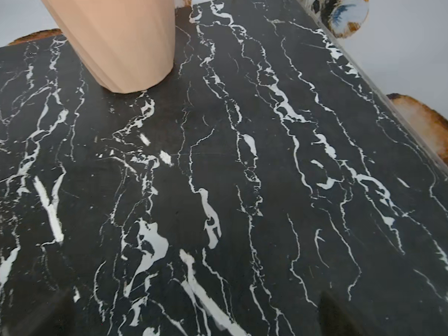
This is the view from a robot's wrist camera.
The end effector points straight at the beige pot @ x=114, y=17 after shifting 76 millimetres to the left and 94 millimetres up.
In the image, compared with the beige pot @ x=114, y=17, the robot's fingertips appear lower.
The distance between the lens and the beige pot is 224 millimetres.
